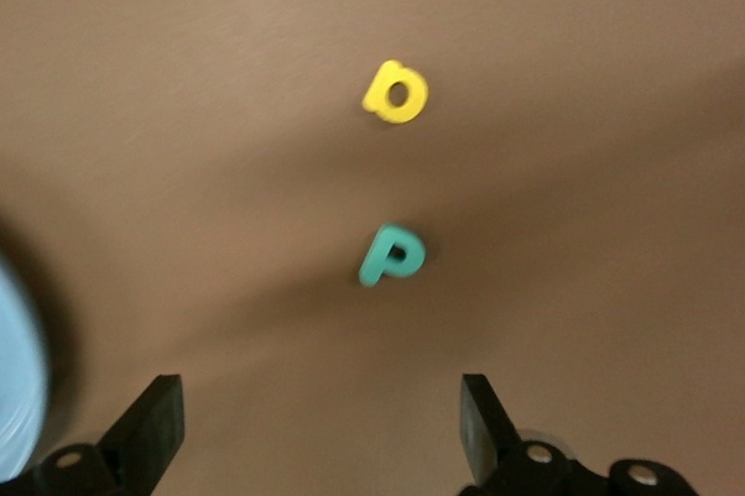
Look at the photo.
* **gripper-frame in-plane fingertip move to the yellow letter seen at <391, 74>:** Right by 1.1 inches; up by 4.5 inches
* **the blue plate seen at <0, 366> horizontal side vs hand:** Left
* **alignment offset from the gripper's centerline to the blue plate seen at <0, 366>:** Left by 6.6 inches; down by 1.0 inches
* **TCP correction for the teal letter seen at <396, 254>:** Right by 1.3 inches; up by 1.2 inches
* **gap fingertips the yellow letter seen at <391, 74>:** 5.2 inches
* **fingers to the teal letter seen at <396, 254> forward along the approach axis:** 3.1 inches
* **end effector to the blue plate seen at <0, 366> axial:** 2.9 inches
